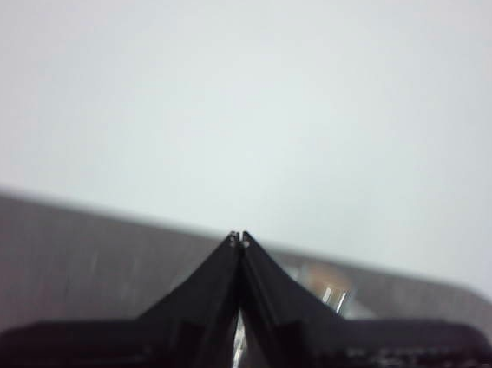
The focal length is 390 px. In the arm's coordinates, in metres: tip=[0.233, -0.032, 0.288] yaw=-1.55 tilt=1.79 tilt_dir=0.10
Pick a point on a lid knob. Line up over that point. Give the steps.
Lid knob: pixel (328, 289)
Going straight down, the gripper lands: below the picture
Offset right in the picture ≈ 0.099 m
Offset up in the picture ≈ 0.181 m
Picture right, in the arm's axes = (cos(yaw), sin(yaw)) = (cos(-1.55), sin(-1.55)) = (0.021, -1.000)
Picture up, in the arm's axes = (-sin(yaw), cos(yaw)) = (1.000, 0.021)
Move = offset right × picture right + offset up × picture up = 0.099 × (0.021, -1.000) + 0.181 × (1.000, 0.021) = (0.183, -0.095) m
New position = tip + move = (0.233, -0.032) + (0.183, -0.095) = (0.416, -0.127) m
Distance to move = √(0.183² + (-0.095)²) = 0.206 m
Lined up to begin with (within 0.02 m)? 0.206 ≥ 0.02, so no
